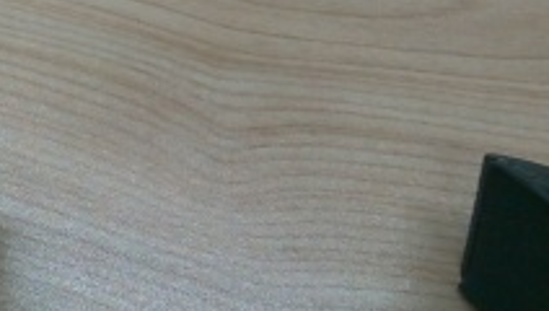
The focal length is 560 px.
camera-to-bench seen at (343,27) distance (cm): 12.9
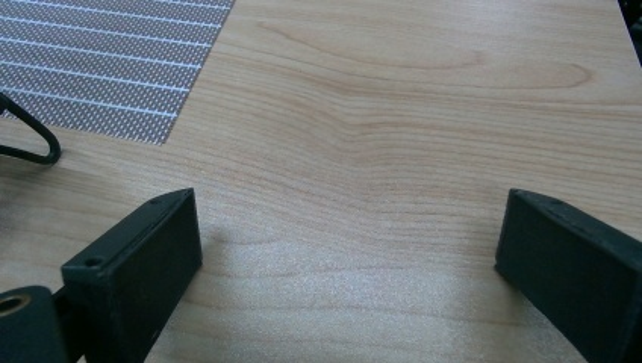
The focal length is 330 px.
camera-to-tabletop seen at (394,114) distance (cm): 12.5
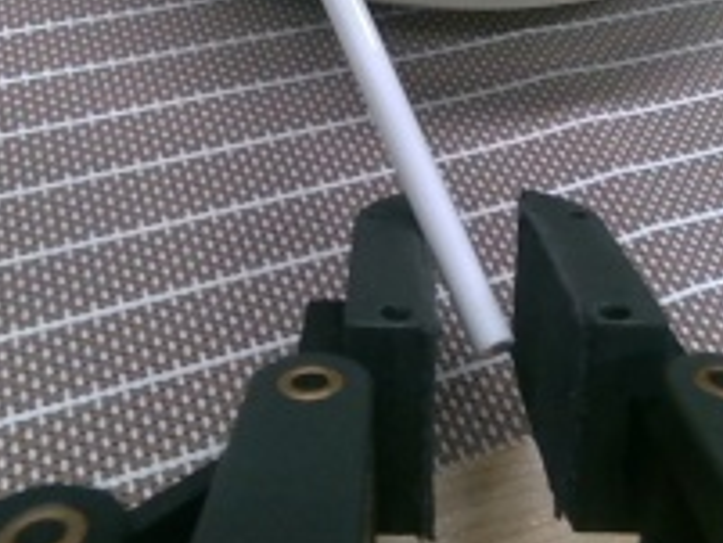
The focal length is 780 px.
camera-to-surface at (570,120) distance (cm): 14.5
